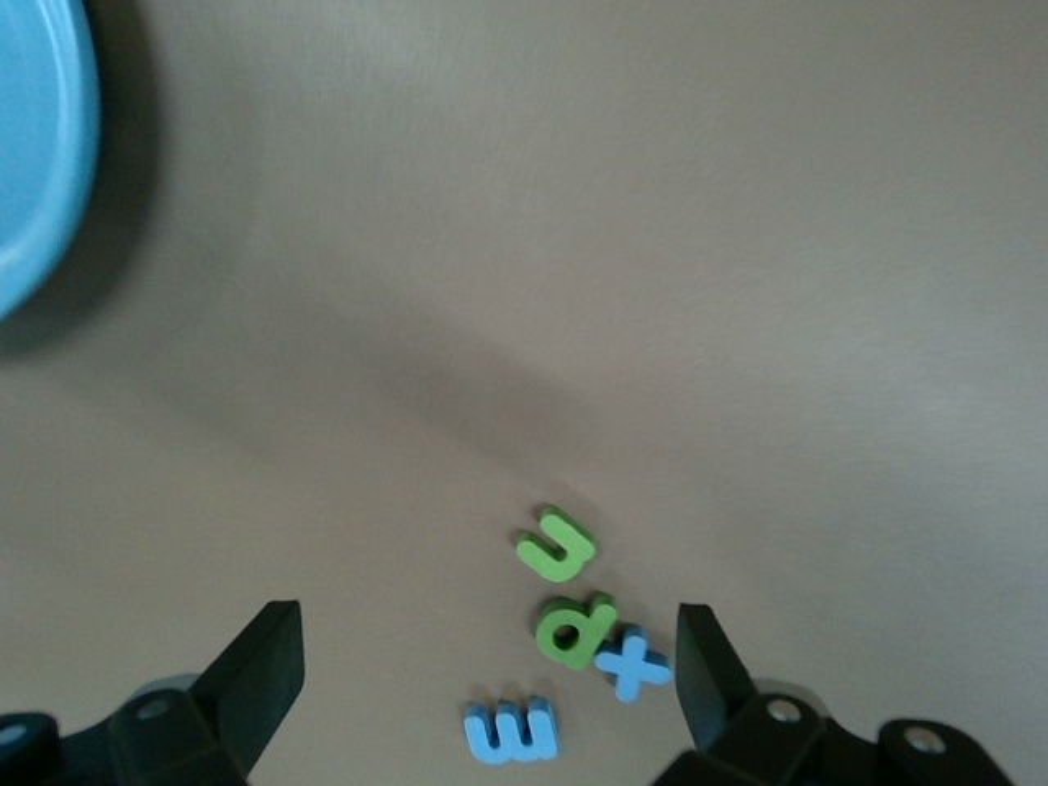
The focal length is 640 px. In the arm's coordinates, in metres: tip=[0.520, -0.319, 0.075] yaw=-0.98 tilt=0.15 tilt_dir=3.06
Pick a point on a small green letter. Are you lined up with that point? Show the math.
Small green letter: at (591, 626)
Where the gripper would land: (522, 517)
Gap right in the image: about 0.026 m
Gap up in the image: about -0.042 m
Image right, in the arm's axes = (cos(yaw), sin(yaw)) = (cos(-0.98), sin(-0.98)) = (0.557, -0.830)
Image up, in the arm's axes = (-sin(yaw), cos(yaw)) = (0.830, 0.557)
Move = gap right * image right + gap up * image up = 0.026 * (0.557, -0.830) + (-0.042) * (0.830, 0.557) = (-0.020, -0.045) m
Goal = tip + move = (0.520, -0.319) + (-0.020, -0.045) = (0.500, -0.364) m
Length of the move = sqrt((-0.020)^2 + (-0.045)^2) = 0.049 m
Lined up (within 0.02 m)? 0.049 >= 0.02, so no
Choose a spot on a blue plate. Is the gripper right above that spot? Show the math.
Blue plate: at (63, 77)
Where the gripper would land: (522, 517)
Gap right in the image: about -0.136 m
Gap up in the image: about 0.156 m
Image right, in the arm's axes = (cos(yaw), sin(yaw)) = (cos(-0.98), sin(-0.98)) = (0.557, -0.830)
Image up, in the arm's axes = (-sin(yaw), cos(yaw)) = (0.830, 0.557)
Move = gap right * image right + gap up * image up = -0.136 * (0.557, -0.830) + 0.156 * (0.830, 0.557) = (0.054, 0.200) m
Goal = tip + move = (0.520, -0.319) + (0.054, 0.200) = (0.574, -0.119) m
Length of the move = sqrt(0.054^2 + 0.200^2) = 0.207 m
Lined up (within 0.02 m)? 0.207 >= 0.02, so no
